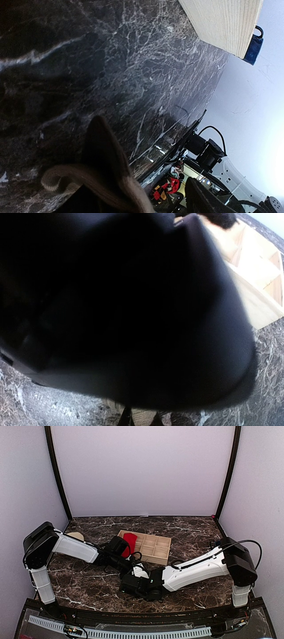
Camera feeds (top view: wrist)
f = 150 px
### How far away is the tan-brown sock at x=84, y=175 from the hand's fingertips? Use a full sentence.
From the fingertips, the distance to the tan-brown sock at x=84, y=175 comes to 38 mm.

